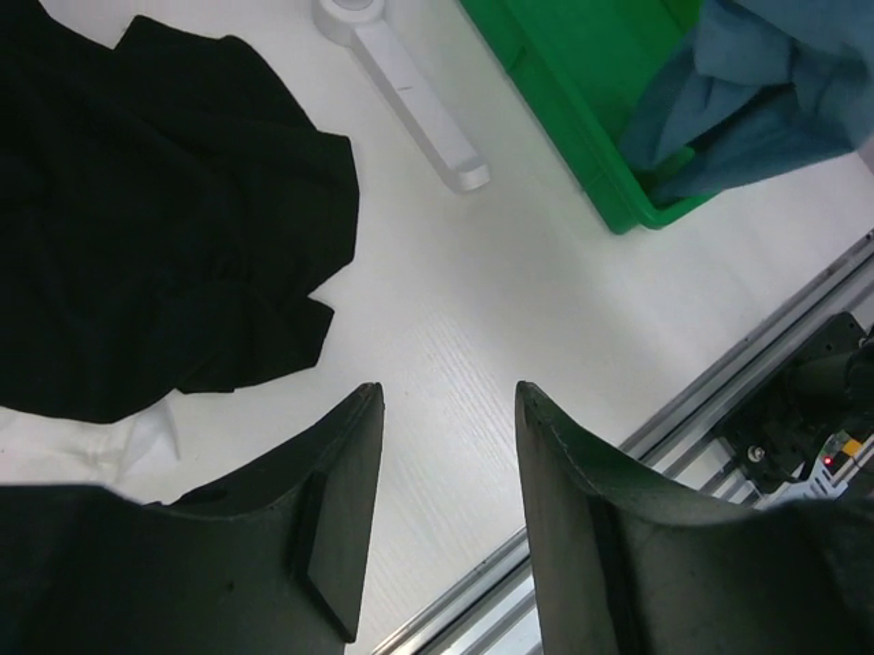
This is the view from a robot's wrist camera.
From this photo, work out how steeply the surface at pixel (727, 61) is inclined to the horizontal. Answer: 80°
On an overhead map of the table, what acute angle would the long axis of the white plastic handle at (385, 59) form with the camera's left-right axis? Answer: 55°
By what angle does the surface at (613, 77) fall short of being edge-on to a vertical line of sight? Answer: 90°
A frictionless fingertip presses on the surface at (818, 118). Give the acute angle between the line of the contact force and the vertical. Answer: 62°
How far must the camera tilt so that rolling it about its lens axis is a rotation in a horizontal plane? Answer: 20°
